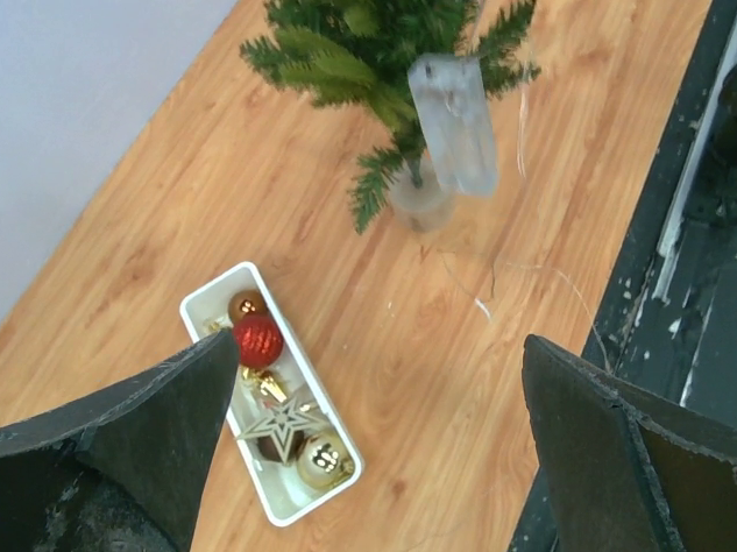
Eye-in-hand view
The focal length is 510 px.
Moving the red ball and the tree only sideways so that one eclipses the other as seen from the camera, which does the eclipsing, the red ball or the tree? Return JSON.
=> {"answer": "the tree"}
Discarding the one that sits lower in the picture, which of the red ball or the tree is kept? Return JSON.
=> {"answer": "the tree"}
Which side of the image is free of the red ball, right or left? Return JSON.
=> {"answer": "right"}
